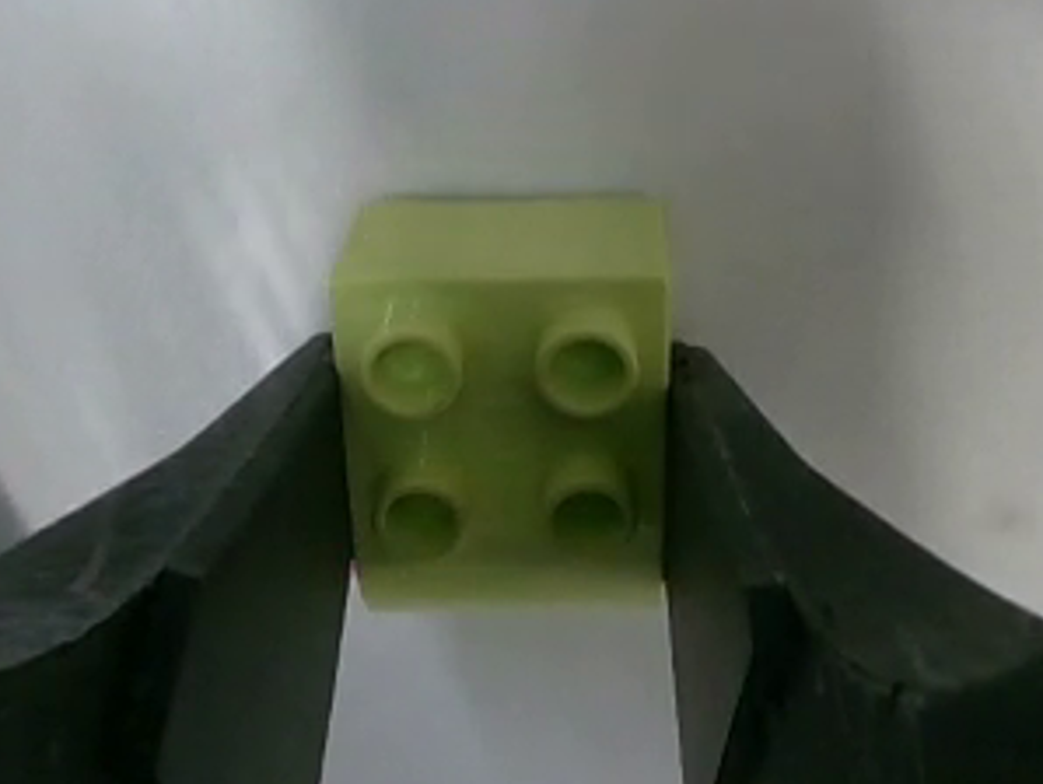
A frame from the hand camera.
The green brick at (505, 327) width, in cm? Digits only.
3

